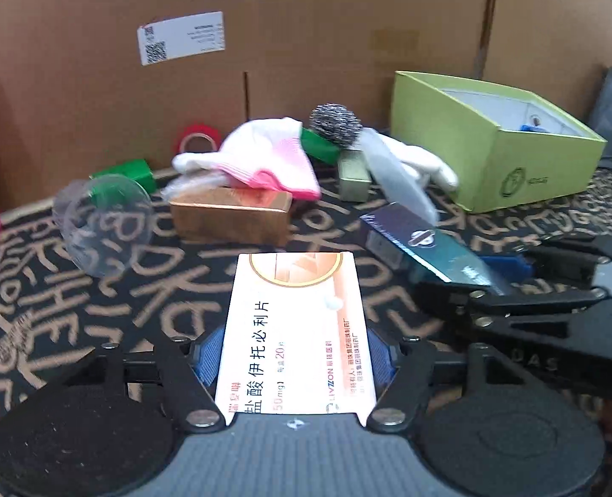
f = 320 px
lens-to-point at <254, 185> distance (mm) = 210
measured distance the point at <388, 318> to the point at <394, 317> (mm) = 4
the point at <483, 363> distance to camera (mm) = 77
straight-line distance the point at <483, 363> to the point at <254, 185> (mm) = 175
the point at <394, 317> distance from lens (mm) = 175
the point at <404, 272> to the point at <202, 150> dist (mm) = 229
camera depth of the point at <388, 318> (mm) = 174
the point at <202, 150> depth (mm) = 300
